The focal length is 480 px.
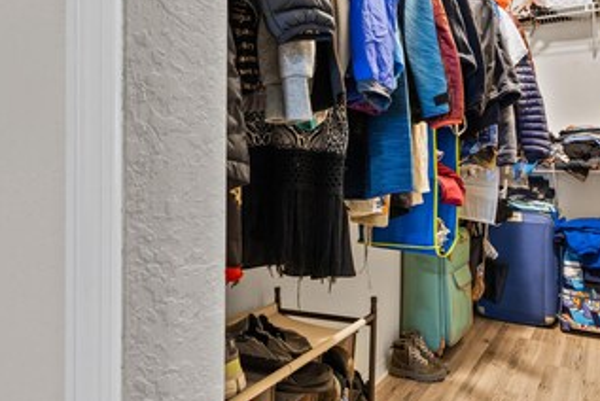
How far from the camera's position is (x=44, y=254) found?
369 millimetres

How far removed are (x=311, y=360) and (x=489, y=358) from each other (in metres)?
1.53

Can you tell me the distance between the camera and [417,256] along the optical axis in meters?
2.35

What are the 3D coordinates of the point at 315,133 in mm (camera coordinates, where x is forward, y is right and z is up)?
(802, 31, 115)

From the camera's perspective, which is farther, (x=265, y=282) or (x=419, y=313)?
(x=419, y=313)

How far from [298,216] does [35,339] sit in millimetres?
515

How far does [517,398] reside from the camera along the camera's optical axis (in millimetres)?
1947

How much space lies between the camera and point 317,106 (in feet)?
2.44

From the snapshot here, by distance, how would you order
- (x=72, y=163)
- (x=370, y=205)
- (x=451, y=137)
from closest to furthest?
(x=72, y=163) → (x=370, y=205) → (x=451, y=137)

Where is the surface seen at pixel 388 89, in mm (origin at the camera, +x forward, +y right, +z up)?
(771, 152, 186)

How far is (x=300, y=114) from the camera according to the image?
633 mm

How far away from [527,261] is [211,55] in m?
2.73

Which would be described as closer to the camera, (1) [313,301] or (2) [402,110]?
(2) [402,110]

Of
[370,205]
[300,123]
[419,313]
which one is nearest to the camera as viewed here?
[300,123]

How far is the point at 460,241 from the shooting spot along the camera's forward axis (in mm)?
2346

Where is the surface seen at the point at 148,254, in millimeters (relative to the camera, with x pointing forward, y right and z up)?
(361, -104, -36)

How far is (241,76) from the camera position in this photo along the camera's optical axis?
26.8 inches

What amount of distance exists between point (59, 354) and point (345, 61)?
57 cm

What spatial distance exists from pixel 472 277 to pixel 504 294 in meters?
0.45

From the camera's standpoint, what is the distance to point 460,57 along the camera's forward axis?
3.52 feet

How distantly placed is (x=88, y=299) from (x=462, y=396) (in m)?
1.99

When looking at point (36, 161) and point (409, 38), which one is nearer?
point (36, 161)

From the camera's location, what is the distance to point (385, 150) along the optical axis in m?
0.95
